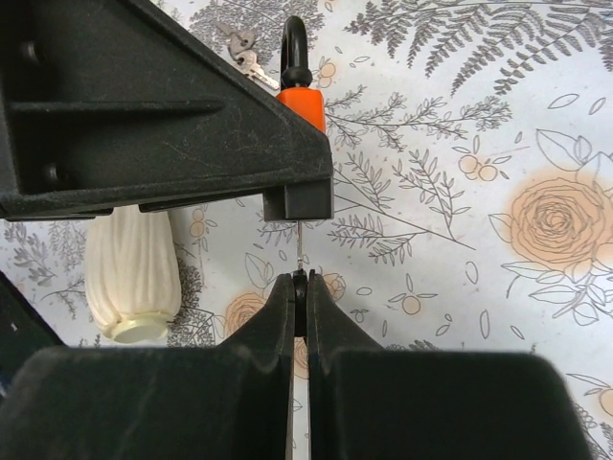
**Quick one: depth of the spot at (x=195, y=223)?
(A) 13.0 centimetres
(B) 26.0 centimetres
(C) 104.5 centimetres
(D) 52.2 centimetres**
B

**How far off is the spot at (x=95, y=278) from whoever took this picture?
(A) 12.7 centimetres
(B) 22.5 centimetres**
B

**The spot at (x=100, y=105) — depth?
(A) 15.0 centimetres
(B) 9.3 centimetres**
B

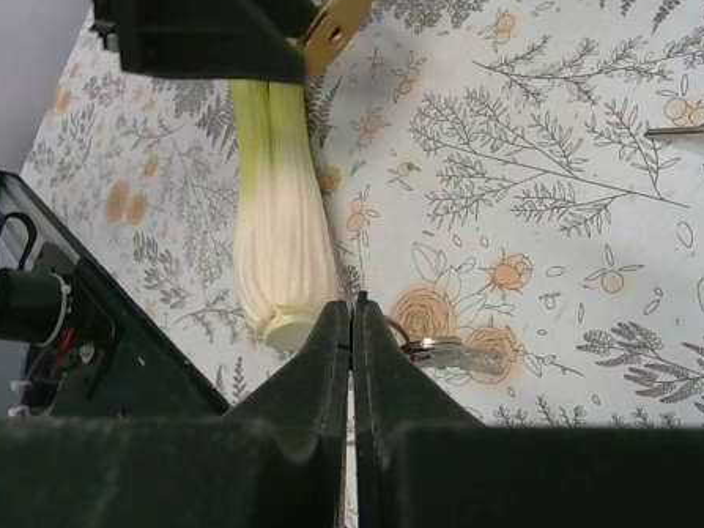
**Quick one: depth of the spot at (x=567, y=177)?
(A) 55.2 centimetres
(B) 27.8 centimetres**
B

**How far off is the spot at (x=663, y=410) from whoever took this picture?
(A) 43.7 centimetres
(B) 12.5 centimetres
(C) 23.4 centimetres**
C

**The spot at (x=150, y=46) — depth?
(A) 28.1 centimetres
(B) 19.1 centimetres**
A

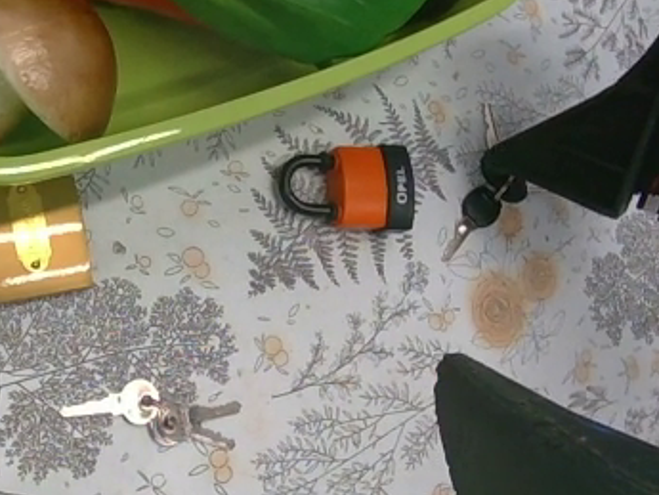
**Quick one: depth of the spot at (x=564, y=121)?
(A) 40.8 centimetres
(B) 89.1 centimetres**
A

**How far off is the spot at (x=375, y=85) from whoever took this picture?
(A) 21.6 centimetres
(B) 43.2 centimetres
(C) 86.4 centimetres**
B

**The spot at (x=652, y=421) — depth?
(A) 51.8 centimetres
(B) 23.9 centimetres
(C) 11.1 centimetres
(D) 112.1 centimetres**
A

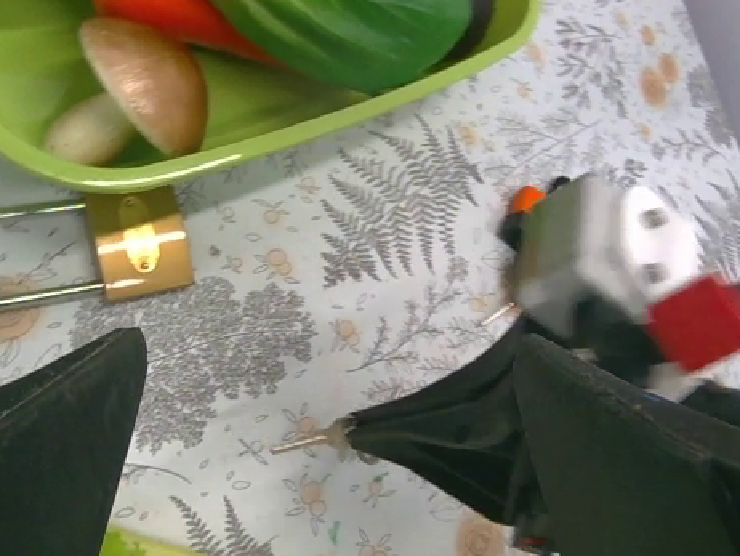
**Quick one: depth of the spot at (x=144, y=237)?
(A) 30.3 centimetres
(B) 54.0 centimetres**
A

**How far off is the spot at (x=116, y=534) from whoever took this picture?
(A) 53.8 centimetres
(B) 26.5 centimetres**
B

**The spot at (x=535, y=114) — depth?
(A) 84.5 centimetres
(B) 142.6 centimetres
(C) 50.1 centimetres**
C

